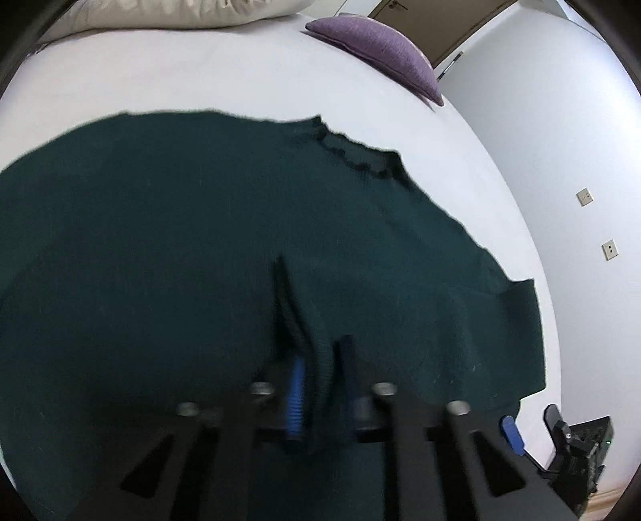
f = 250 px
The dark green knit sweater near x=180, y=249 or pixel x=252, y=72: which one is nearer the camera? dark green knit sweater near x=180, y=249
How far is pixel x=143, y=299 from me, looking through this camera? [cm] 9.4
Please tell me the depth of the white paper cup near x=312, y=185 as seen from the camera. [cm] No white paper cup visible.
